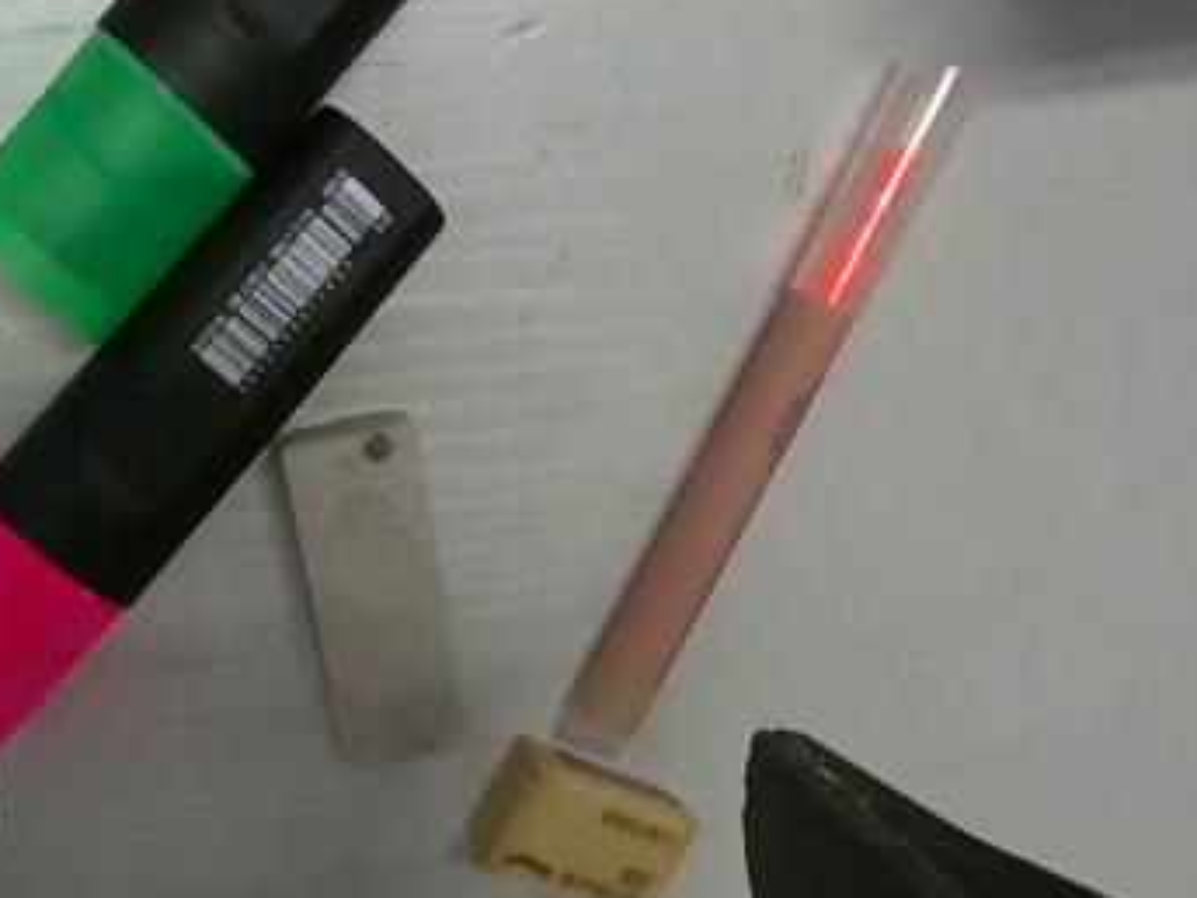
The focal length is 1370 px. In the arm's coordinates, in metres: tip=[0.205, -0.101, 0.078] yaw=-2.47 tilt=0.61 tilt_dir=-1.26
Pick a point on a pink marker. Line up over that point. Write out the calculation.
Pink marker: pixel (92, 506)
Going straight down, the gripper lands at: (271, 582)
Gap right in the picture ≈ -0.026 m
Gap up in the picture ≈ 0.017 m
Picture right, in the arm's axes = (cos(yaw), sin(yaw)) = (cos(-2.47), sin(-2.47)) = (-0.783, -0.622)
Picture up, in the arm's axes = (-sin(yaw), cos(yaw)) = (0.622, -0.783)
Move = gap right × picture right + gap up × picture up = -0.026 × (-0.783, -0.622) + 0.017 × (0.622, -0.783) = (0.031, 0.003) m
New position = tip + move = (0.205, -0.101) + (0.031, 0.003) = (0.236, -0.098) m
Distance to move = √(0.031² + 0.003²) = 0.031 m
Lined up to begin with (within 0.02 m)? 0.031 ≥ 0.02, so no
